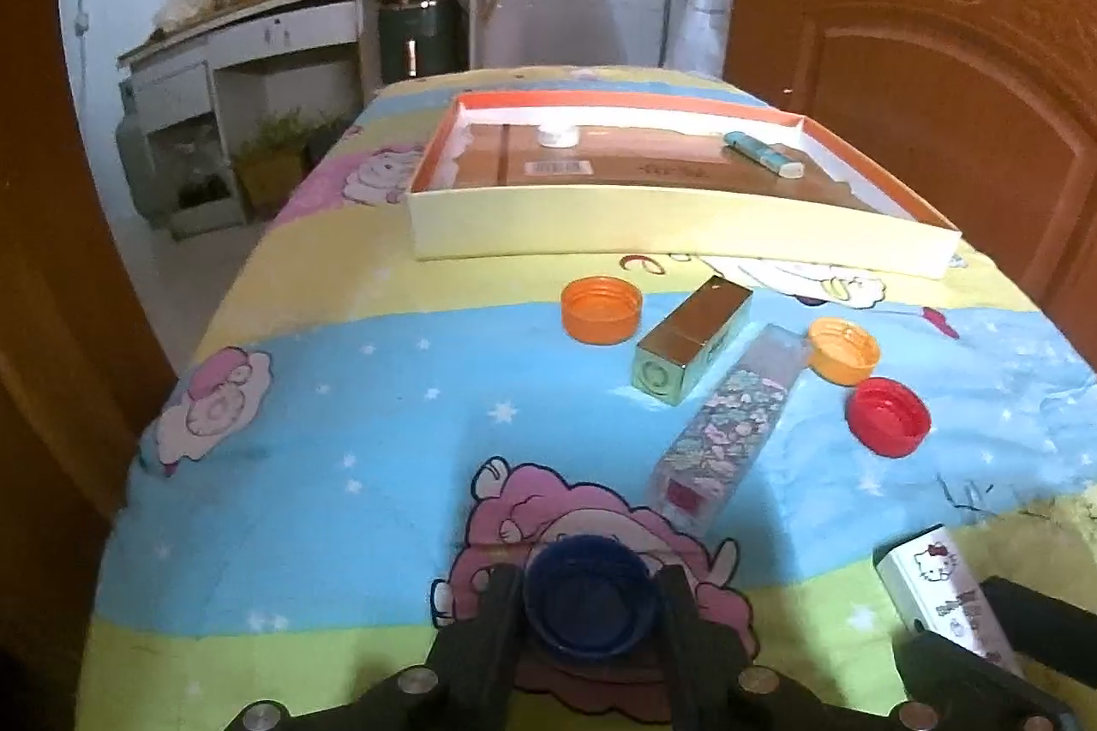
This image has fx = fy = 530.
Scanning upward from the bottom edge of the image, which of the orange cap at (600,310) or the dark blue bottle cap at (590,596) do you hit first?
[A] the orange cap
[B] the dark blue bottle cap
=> B
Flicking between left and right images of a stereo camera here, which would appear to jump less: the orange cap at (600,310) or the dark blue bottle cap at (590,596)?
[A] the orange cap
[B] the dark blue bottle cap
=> A
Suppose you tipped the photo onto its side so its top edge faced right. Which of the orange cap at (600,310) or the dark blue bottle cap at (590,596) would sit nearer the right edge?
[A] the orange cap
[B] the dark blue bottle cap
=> A
